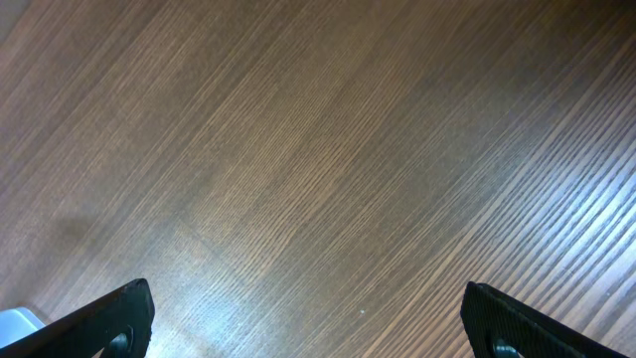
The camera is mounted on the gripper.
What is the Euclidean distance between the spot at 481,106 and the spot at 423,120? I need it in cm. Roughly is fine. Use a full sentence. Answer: Going straight from the spot at 481,106 to the spot at 423,120 covers 5 cm.
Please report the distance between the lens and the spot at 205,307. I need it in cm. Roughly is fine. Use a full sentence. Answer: The distance from the camera to the spot at 205,307 is 32 cm.
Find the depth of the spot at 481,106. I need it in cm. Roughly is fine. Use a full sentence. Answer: The distance between the lens and the spot at 481,106 is 29 cm.
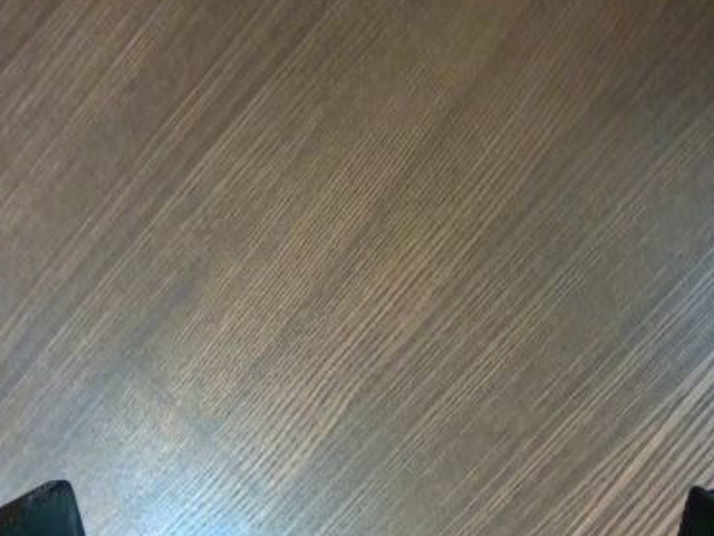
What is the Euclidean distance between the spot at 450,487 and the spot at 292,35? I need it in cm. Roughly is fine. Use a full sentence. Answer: Going straight from the spot at 450,487 to the spot at 292,35 covers 24 cm.
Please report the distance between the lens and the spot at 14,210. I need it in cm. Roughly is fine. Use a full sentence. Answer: The distance from the camera to the spot at 14,210 is 34 cm.
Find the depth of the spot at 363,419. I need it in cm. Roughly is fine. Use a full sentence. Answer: The distance between the lens and the spot at 363,419 is 31 cm.
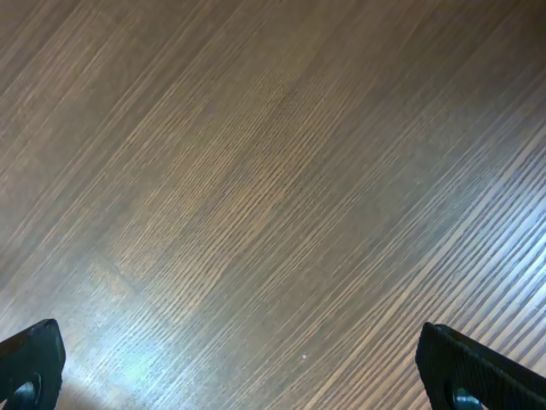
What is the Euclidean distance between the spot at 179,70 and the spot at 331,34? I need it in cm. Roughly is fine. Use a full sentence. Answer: Going straight from the spot at 179,70 to the spot at 331,34 covers 13 cm.
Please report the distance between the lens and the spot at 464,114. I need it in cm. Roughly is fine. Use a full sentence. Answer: The distance from the camera to the spot at 464,114 is 30 cm.
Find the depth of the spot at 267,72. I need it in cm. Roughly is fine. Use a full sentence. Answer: The distance between the lens and the spot at 267,72 is 31 cm.
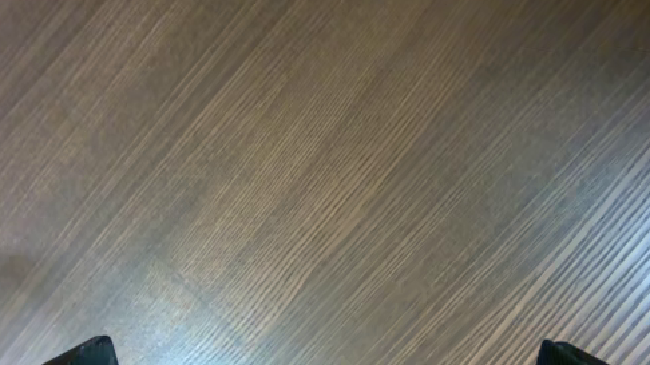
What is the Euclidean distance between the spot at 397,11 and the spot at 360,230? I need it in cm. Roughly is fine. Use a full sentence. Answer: Going straight from the spot at 397,11 to the spot at 360,230 covers 16 cm.
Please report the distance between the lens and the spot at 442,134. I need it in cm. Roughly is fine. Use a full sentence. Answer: The distance from the camera to the spot at 442,134 is 30 cm.
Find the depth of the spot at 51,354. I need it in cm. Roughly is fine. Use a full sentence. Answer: The distance between the lens and the spot at 51,354 is 33 cm.
